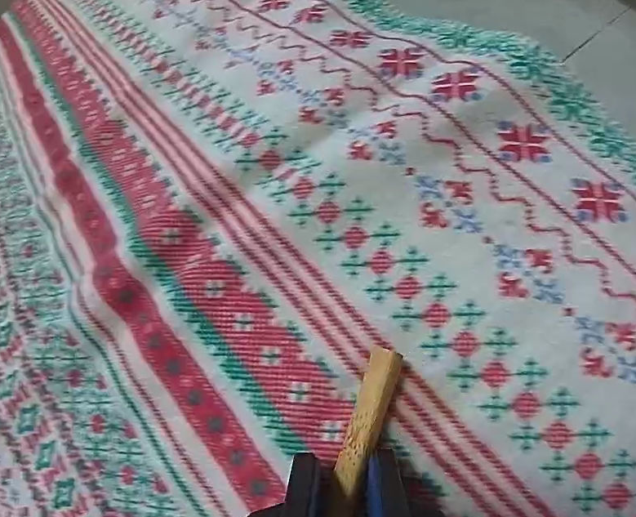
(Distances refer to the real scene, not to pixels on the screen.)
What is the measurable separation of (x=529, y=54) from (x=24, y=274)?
0.229 meters

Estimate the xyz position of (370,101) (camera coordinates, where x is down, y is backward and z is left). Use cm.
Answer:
(-5.3, -16.4, -1.7)

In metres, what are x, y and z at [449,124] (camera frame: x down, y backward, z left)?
(-0.042, -0.148, -0.040)

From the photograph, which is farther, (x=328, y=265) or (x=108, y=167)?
(x=108, y=167)

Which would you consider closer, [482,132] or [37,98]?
[482,132]

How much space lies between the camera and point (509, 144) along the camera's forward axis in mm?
142

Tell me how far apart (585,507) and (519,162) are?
98 mm

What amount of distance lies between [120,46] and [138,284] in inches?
6.36

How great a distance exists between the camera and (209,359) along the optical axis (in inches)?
5.96

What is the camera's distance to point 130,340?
0.165m

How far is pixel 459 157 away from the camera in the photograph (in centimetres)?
14.5

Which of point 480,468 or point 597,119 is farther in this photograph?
point 597,119

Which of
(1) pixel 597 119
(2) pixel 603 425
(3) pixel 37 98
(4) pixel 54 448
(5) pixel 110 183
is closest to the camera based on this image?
(2) pixel 603 425

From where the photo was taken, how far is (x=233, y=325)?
6.00 inches

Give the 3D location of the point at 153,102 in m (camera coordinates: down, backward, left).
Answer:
(-0.073, -0.216, 0.075)

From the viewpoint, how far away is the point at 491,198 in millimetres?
138

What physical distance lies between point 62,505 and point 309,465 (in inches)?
4.37

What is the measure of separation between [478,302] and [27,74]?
1.085ft

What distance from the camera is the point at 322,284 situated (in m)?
0.147

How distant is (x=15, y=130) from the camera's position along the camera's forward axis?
0.887 ft

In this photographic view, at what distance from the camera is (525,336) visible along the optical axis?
0.122m

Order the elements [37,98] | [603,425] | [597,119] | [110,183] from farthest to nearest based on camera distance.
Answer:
1. [37,98]
2. [110,183]
3. [597,119]
4. [603,425]

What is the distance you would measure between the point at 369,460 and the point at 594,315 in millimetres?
70
